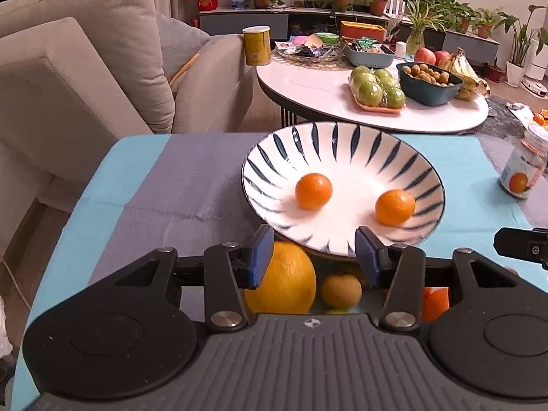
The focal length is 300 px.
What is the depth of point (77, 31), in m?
0.278
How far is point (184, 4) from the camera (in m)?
1.955
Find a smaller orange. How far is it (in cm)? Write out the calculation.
Position in the image: (313, 191)
Edge pixels: (295, 191), (332, 191)
Size in the image = 332 - 295 = 37 px
True size: about 3.1 cm
Depth = focal length * true size / size in the image = 300 * 3.1 / 37 = 25.1 cm
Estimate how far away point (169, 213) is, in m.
0.245
